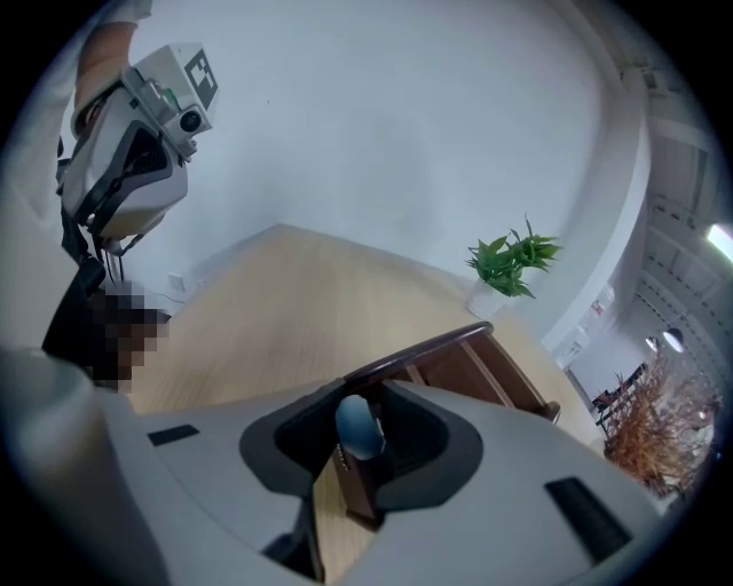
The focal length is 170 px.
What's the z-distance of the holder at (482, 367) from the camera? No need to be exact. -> The depth is 11cm.
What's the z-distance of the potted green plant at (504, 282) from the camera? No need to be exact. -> The depth is 36cm.
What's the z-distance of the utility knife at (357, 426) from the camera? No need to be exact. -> The depth is 8cm.
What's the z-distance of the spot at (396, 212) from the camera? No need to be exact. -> The depth is 58cm.
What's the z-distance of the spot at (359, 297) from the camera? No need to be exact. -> The depth is 33cm.
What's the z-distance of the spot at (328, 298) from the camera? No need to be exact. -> The depth is 30cm.
